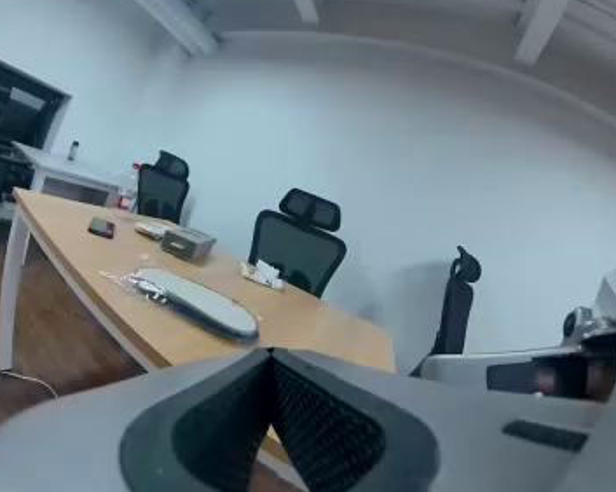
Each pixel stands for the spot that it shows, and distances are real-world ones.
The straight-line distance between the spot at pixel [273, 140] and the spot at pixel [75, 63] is 215cm.
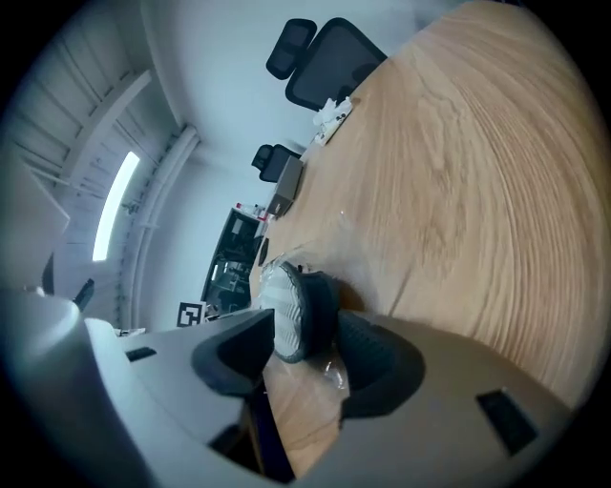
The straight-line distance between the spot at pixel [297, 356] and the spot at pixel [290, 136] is 198cm.
